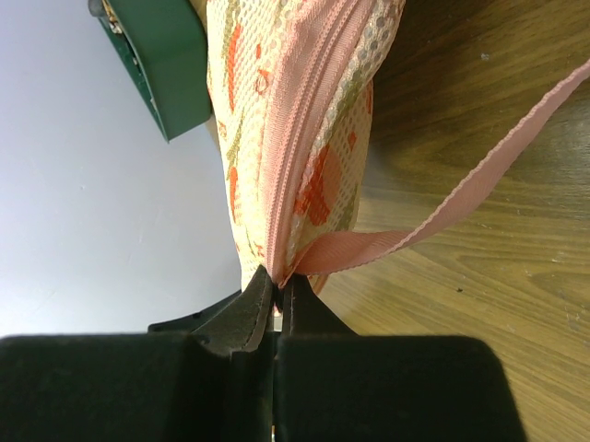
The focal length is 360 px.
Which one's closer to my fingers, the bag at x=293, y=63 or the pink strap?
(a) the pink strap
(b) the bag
(a) the pink strap
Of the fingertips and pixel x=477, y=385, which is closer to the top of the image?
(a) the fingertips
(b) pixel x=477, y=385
(a) the fingertips
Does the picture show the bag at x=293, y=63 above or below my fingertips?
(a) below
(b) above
(b) above
